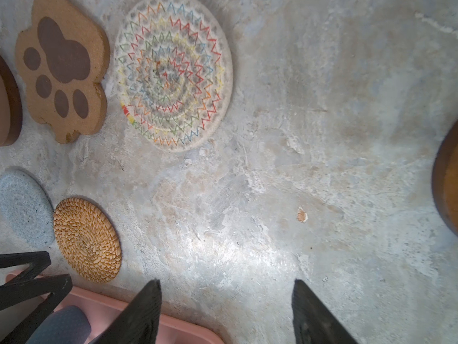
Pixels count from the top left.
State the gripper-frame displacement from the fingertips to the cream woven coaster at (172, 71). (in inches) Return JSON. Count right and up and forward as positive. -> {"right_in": -1.4, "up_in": 3.3, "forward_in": 4.5}
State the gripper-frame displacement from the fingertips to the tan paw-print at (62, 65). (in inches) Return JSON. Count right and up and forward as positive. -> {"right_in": -5.8, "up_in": 3.5, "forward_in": 6.2}
